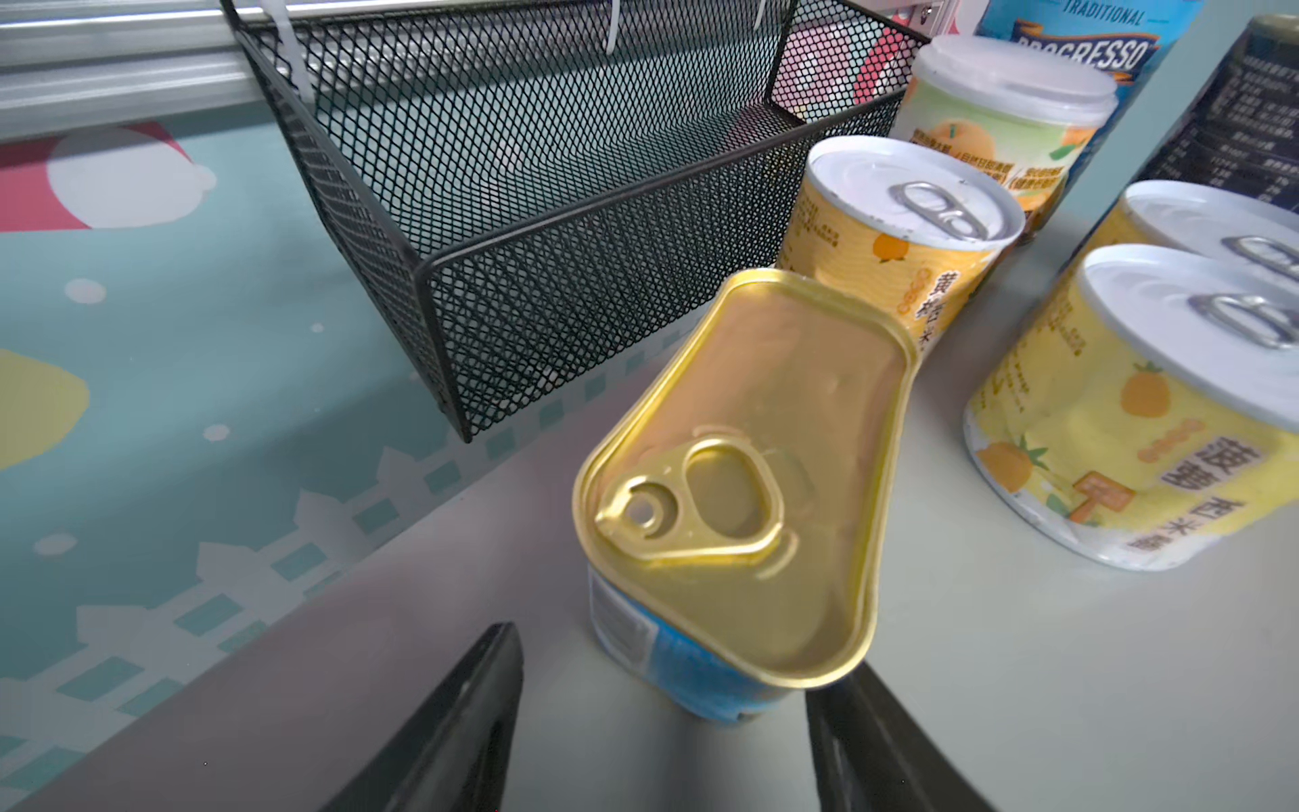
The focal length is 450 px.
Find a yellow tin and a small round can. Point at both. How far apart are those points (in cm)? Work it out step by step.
Yellow tin: pixel (733, 488), depth ≈ 9.1 cm
Small round can: pixel (904, 221), depth ≈ 14.7 cm
Offset in the image plane ≈ 9.5 cm
Depth offset = 14.7 − 9.1 = 5.6 cm
Total distance = √(offset in the image plane² + depth offset²) = √(9.5² + 5.6²) = 11.0 cm
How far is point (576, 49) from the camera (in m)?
0.265
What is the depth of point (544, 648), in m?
0.112
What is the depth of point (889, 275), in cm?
14.9
